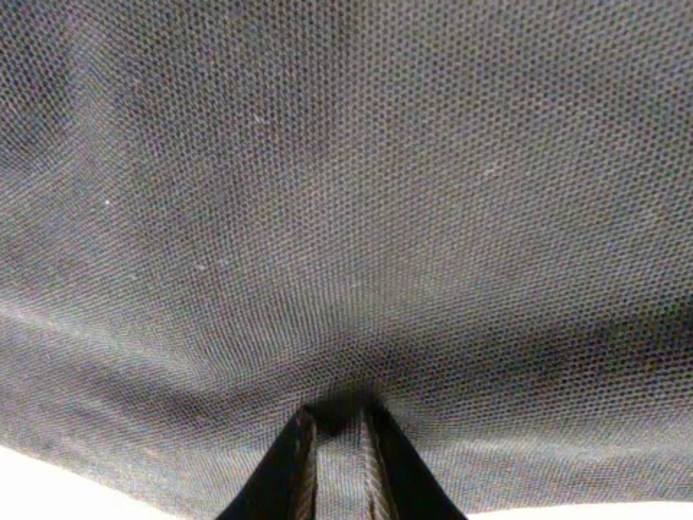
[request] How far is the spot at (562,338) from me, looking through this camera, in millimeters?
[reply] That's 79 mm.
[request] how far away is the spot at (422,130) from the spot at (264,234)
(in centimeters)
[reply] I'd say 3.1 cm.
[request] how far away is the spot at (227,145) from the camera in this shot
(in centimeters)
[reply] 7.2 cm, roughly.
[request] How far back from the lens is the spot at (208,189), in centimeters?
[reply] Close to 7.7 cm.
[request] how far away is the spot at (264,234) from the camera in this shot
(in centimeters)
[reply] Approximately 7.9 cm.
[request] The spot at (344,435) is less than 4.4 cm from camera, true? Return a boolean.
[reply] false
